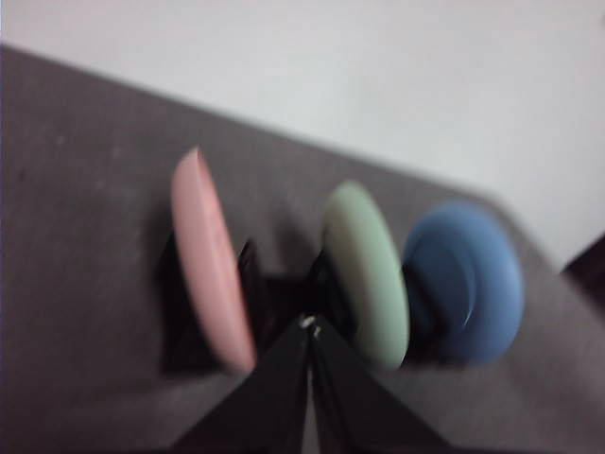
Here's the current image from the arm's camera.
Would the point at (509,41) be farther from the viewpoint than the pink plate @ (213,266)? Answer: Yes.
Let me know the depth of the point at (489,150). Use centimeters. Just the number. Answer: 99
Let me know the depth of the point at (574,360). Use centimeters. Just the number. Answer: 74
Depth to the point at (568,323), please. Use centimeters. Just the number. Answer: 83
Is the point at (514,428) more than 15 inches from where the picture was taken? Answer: Yes.
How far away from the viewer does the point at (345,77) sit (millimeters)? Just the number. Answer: 775
